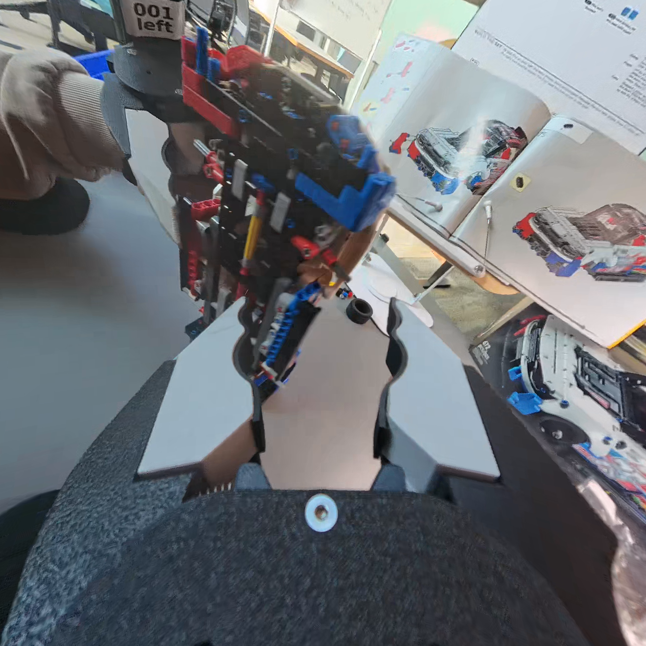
distance camera to the spot at x=628, y=29 (feet): 1.1
camera distance the spot at x=320, y=31 minus the spot at x=388, y=73 (feet): 6.4
the spot at x=637, y=244 depth estimate (feet): 1.1
the spot at x=435, y=10 depth estimate (feet): 11.8
the spot at x=470, y=320 depth (feet): 7.1
straight-line distance the spot at x=489, y=304 to the spot at x=435, y=10 (feet): 13.5
the spot at x=489, y=304 depth estimate (feet): 8.3
the spot at x=470, y=320 → the spot at x=637, y=244 length (feet): 6.5
